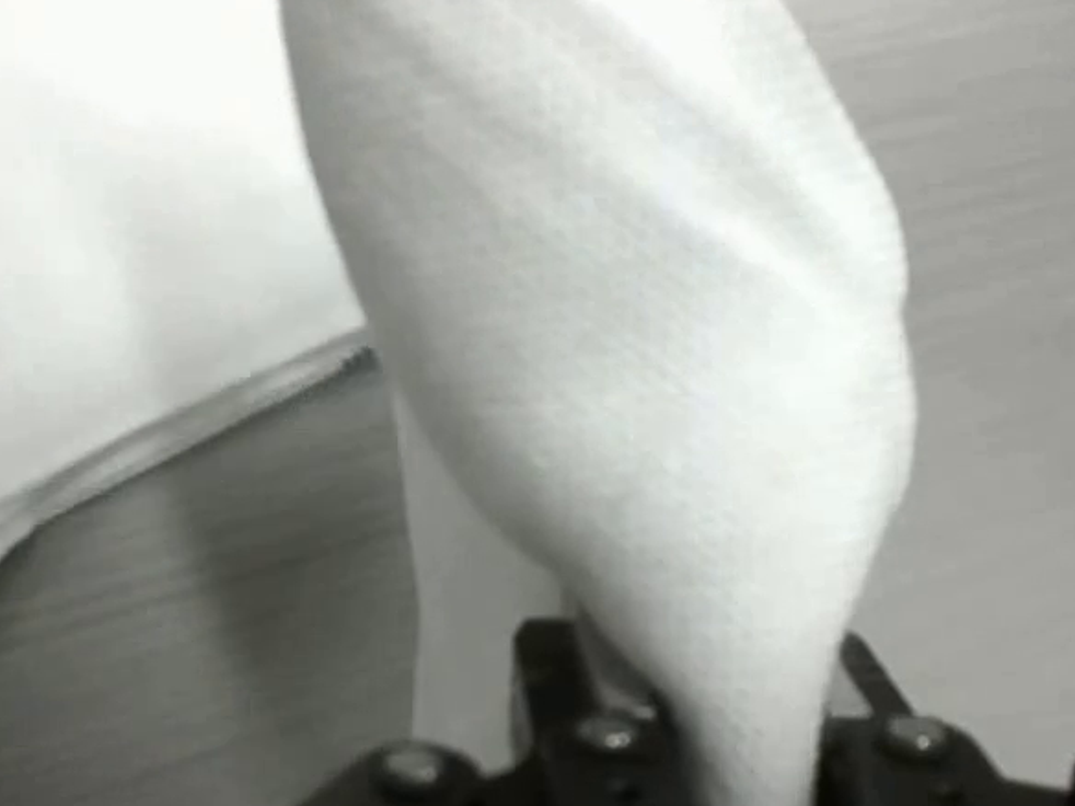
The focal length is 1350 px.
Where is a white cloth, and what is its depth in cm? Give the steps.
Location: (619, 232)
Endpoints: (408, 408), (900, 312)
Span in the image = sqrt((900 - 408)**2 + (408 - 312)**2) = 501 px
True span ~ 5.2 cm
Depth = focal length * true span / span in the image = 1350 * 5.2 / 501 = 14.0 cm
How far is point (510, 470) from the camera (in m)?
0.14
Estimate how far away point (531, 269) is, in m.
0.13
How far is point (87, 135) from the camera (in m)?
0.23
